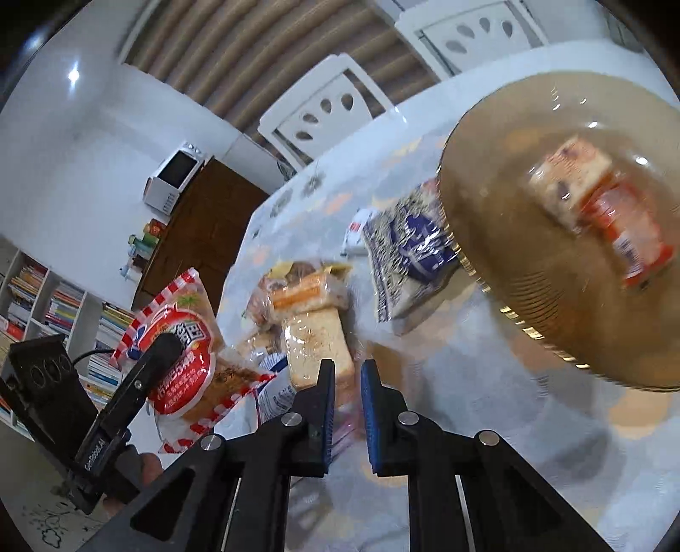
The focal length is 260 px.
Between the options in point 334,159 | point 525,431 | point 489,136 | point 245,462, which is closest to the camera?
point 245,462

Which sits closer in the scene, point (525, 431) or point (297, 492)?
point (525, 431)

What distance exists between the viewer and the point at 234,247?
1503 millimetres

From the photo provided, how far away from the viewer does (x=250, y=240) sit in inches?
24.86

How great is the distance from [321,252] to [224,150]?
1.858 meters

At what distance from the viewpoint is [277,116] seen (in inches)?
24.19

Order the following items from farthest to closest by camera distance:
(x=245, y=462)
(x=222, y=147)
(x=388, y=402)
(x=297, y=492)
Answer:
(x=222, y=147) > (x=297, y=492) > (x=388, y=402) > (x=245, y=462)

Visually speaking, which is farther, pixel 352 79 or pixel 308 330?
pixel 352 79

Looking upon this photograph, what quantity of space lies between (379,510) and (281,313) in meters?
0.203

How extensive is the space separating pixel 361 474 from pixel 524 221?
24.5cm

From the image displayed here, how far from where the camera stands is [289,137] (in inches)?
26.48

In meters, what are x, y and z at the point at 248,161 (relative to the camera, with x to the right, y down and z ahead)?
(-0.713, -1.069, 1.705)

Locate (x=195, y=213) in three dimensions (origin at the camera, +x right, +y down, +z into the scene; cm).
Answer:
(-87.6, -52.1, 132.5)

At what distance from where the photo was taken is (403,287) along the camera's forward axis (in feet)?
0.640

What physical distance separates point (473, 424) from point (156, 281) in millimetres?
1389

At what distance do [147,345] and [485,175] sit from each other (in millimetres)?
290

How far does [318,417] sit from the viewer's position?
0.275 ft

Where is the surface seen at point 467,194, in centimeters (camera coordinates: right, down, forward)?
(9.2, -7.9, 16.6)

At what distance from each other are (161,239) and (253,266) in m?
1.048

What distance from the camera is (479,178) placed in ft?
0.564

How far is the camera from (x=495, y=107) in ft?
0.497

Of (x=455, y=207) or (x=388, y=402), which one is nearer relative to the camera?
(x=388, y=402)

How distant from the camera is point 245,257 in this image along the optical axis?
0.592 meters
